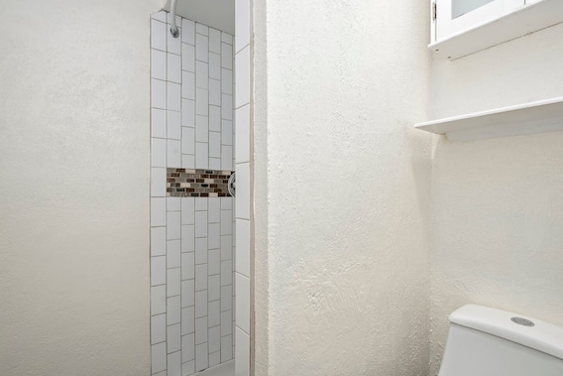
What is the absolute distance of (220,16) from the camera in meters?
1.65

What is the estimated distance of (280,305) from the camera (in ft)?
2.33

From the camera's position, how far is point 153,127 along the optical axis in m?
1.52

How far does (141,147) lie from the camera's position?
1494mm

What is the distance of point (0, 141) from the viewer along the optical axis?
1.19 meters

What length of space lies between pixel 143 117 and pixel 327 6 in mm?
1082

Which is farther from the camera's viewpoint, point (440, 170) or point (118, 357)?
point (118, 357)

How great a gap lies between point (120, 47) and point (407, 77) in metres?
1.31

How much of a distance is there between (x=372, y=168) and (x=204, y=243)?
3.82ft

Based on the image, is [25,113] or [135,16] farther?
[135,16]

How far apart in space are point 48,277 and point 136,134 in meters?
0.72

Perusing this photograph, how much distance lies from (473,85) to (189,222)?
145 cm

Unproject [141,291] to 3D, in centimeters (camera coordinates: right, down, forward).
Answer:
(-70, 52, 150)

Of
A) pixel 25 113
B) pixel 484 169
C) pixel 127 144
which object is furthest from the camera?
pixel 127 144

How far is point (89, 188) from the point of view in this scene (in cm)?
135

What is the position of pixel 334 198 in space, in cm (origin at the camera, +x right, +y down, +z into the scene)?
(15, 3, 80)

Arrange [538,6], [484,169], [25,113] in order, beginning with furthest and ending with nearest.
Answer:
1. [25,113]
2. [484,169]
3. [538,6]

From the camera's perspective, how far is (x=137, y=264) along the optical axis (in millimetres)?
1487

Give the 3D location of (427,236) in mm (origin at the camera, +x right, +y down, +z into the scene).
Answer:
(546, 181, 1078)

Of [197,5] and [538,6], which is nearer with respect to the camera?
[538,6]

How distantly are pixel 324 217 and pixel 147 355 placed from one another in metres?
1.33

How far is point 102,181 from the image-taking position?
1384 mm

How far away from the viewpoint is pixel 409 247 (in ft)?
3.31
